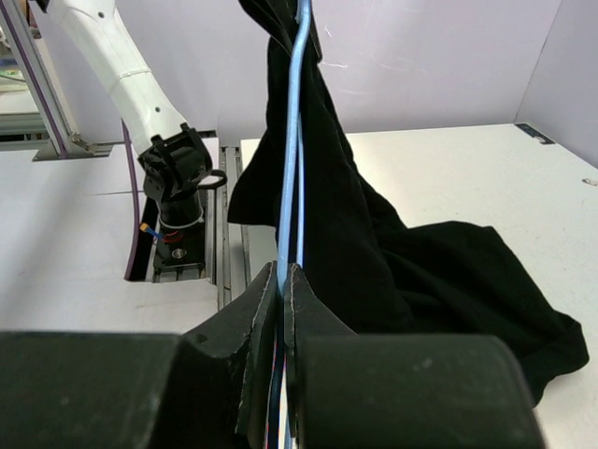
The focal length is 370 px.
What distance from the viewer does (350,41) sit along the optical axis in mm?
743

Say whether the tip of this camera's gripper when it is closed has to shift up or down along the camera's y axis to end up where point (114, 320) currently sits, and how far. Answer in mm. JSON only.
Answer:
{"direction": "down", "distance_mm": 92}

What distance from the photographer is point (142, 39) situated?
2.240 feet

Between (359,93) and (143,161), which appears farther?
(359,93)

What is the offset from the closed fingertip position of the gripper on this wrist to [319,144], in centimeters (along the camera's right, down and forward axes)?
(1.6, -5.8, 2.9)

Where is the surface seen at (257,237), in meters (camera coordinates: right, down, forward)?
(-0.063, 0.011, 0.557)

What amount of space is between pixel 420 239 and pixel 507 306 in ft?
0.41

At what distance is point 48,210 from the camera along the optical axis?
0.61 m

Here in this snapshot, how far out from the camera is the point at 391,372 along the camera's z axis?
0.106 ft

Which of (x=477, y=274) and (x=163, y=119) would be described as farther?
(x=163, y=119)

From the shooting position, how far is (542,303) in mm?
398

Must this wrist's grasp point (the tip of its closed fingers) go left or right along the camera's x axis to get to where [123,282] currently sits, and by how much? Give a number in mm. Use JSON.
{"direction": "left", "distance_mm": 226}

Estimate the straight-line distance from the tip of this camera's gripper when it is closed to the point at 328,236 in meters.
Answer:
0.05

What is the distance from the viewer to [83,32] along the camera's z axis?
41.8cm

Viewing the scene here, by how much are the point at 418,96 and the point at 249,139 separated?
402 mm

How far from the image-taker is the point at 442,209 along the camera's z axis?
0.62 m

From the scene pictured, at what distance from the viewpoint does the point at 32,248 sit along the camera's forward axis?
53.4 centimetres

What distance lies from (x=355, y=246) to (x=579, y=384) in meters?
0.35

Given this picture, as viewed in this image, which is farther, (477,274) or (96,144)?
(96,144)

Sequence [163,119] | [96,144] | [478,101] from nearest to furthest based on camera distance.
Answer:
[163,119] < [96,144] < [478,101]

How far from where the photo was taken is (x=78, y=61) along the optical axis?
0.68 meters

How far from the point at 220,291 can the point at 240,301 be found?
1.291ft

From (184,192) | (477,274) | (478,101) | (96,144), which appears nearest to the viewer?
(477,274)

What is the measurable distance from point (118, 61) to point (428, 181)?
0.53 metres

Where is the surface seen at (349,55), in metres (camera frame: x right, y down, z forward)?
(0.106, -0.364, 0.760)

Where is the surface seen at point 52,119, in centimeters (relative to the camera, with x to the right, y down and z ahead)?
(-47.7, -21.4, 70.0)

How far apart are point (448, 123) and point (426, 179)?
0.30 meters
